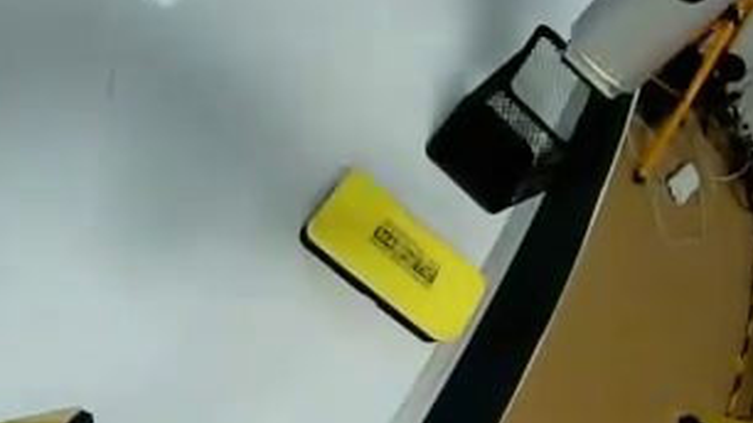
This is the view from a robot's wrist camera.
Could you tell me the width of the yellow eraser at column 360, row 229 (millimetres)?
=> The span of the yellow eraser at column 360, row 229 from edge to edge is 53 millimetres.
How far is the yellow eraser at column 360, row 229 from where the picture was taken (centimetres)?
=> From the lens, the yellow eraser at column 360, row 229 is about 29 centimetres away.
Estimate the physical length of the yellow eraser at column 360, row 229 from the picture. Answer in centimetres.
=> The longest visible dimension of the yellow eraser at column 360, row 229 is 11 centimetres.
